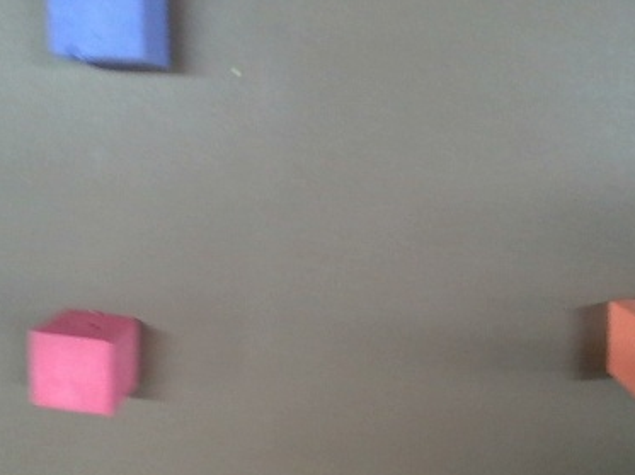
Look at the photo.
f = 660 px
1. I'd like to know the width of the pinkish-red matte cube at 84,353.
~8.3 cm
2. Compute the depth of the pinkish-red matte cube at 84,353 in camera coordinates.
~47.8 cm
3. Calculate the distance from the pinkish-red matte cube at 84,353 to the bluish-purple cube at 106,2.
~23.7 cm
